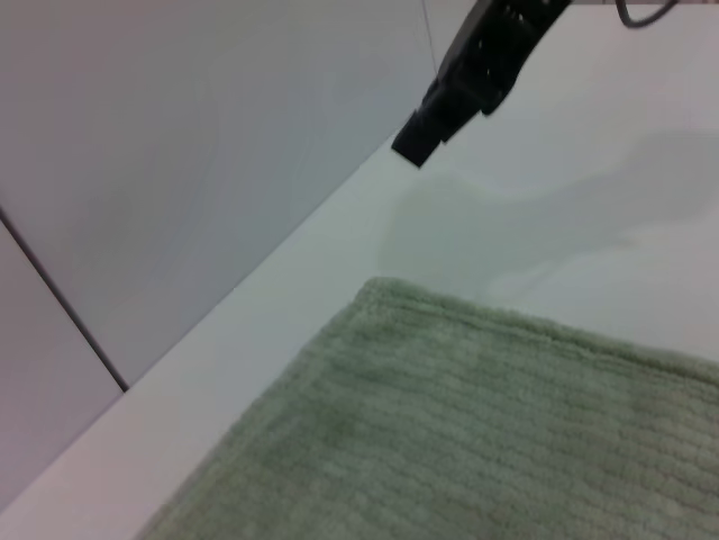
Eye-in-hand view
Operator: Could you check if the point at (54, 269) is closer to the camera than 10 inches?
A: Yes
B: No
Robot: B
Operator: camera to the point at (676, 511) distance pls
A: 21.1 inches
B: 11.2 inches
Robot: B
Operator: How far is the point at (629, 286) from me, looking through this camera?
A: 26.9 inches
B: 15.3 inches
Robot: B
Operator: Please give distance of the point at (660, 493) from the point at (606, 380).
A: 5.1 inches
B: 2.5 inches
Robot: B
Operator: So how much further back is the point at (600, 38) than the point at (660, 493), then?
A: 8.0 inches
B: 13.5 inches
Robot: B
